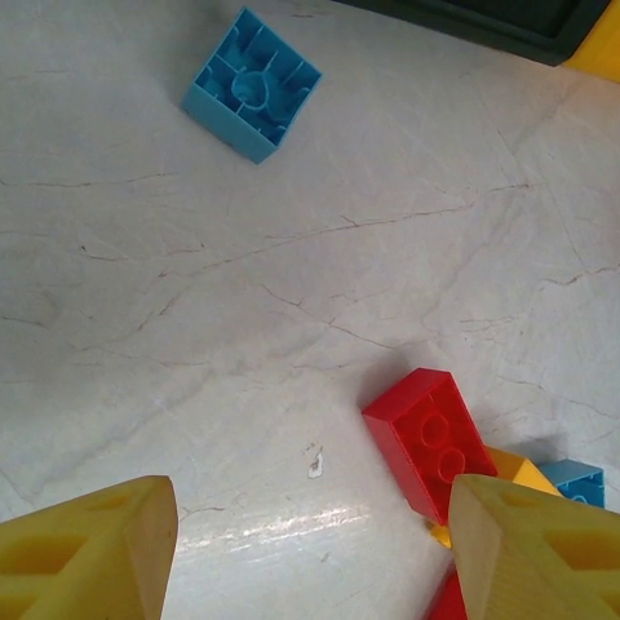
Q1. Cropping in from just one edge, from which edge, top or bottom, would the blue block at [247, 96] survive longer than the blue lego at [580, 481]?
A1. Bottom

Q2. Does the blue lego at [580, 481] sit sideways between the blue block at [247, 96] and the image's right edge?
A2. Yes

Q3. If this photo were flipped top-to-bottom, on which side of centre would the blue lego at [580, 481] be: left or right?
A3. Right

